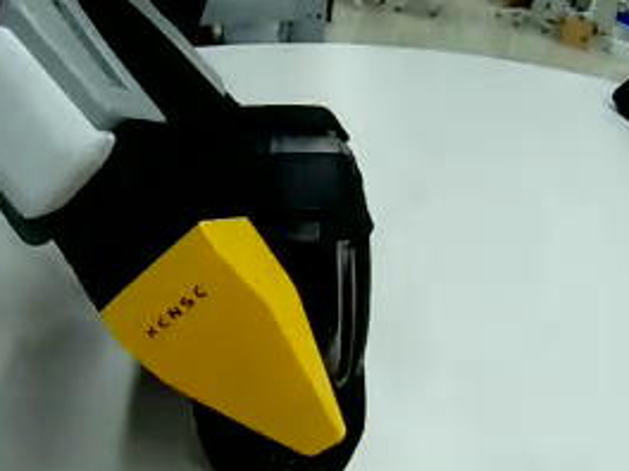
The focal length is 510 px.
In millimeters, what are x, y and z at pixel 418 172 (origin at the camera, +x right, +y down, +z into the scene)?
(58, -36, 280)

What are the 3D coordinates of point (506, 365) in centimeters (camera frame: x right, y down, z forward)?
(7.2, 4.7, 17.5)

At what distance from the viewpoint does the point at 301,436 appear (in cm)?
9.3

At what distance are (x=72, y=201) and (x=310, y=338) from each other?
5.0 centimetres

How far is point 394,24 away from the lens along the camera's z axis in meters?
3.181

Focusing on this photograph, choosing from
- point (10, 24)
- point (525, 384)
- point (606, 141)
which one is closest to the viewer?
point (10, 24)

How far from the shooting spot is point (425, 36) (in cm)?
301.1

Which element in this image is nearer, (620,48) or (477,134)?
(477,134)

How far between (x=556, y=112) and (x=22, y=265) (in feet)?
1.319

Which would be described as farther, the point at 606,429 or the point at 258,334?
the point at 606,429

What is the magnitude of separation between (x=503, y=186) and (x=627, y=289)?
0.093m

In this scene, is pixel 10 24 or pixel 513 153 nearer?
pixel 10 24

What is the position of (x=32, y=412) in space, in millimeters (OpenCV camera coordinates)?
(-97, 59, 145)

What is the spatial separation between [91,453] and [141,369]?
1.45 inches

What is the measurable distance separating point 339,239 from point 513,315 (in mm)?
117

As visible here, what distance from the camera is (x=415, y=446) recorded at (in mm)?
148

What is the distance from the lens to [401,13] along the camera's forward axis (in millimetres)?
3485

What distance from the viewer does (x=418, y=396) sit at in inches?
6.42

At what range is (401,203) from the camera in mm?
252

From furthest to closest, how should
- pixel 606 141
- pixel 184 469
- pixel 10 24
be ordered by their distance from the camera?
1. pixel 606 141
2. pixel 184 469
3. pixel 10 24

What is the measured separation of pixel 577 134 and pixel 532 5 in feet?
13.941

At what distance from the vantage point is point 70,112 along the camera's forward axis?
0.239 ft

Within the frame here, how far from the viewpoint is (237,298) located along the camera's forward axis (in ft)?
0.270
